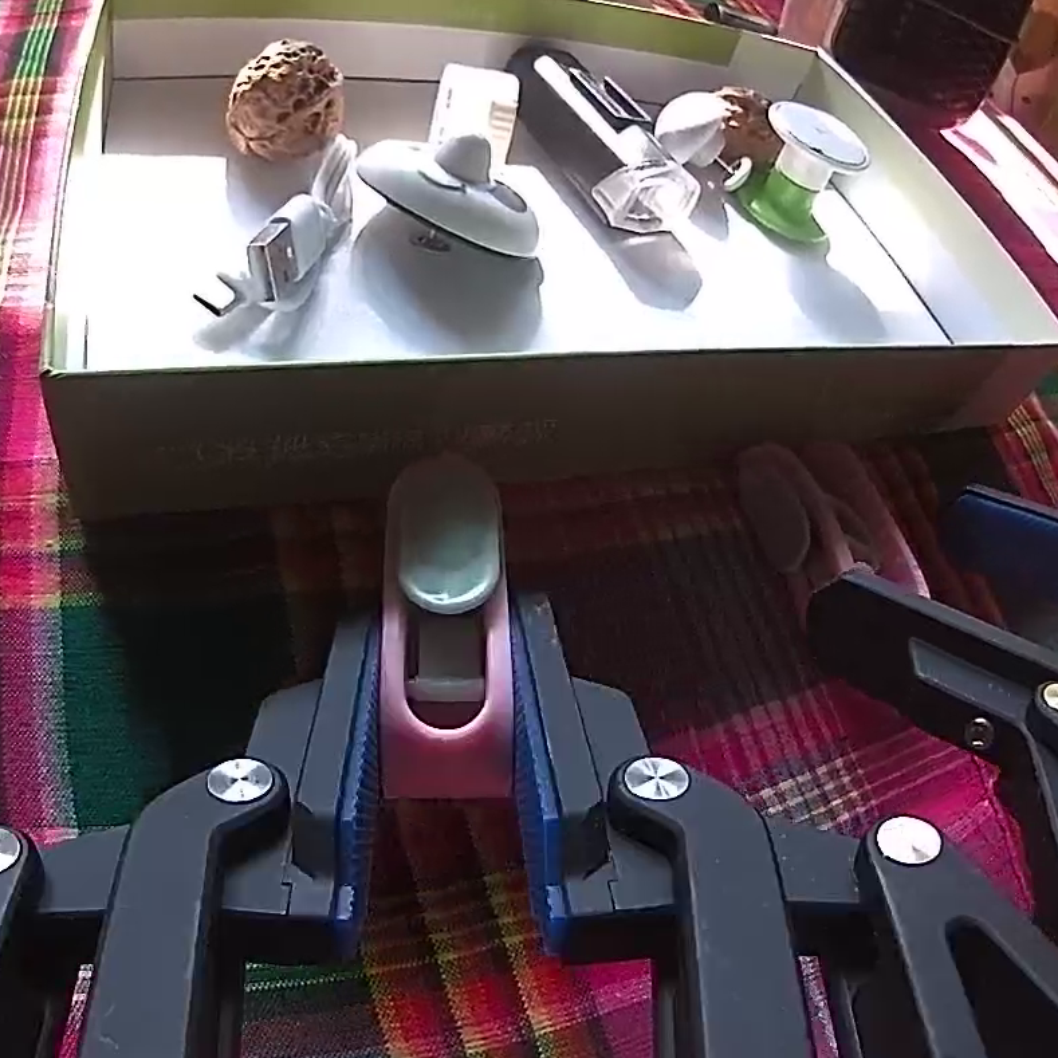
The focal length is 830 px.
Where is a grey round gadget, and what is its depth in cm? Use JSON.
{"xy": [444, 185], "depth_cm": 16.9}
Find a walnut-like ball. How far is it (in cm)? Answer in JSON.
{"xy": [288, 94], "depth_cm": 18.0}
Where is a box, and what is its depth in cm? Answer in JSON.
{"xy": [423, 325], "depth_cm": 17.4}
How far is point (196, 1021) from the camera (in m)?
0.048
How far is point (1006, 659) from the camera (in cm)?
9.9
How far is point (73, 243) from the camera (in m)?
0.136
